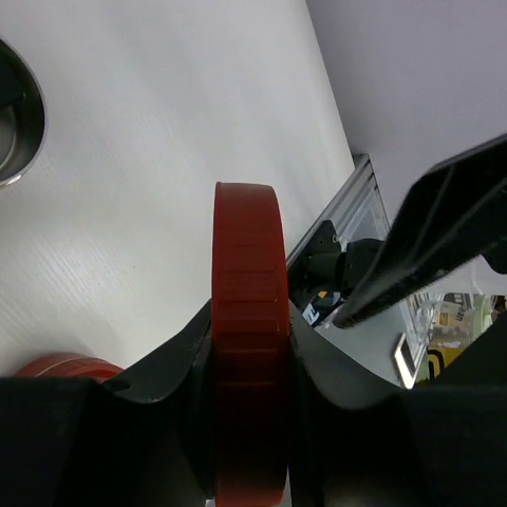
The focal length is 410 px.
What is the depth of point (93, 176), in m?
0.385
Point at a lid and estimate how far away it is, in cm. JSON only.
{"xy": [248, 243], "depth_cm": 11.6}
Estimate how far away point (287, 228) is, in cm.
62.9
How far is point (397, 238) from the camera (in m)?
0.182
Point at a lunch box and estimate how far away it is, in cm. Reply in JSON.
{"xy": [20, 127], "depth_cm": 32.0}
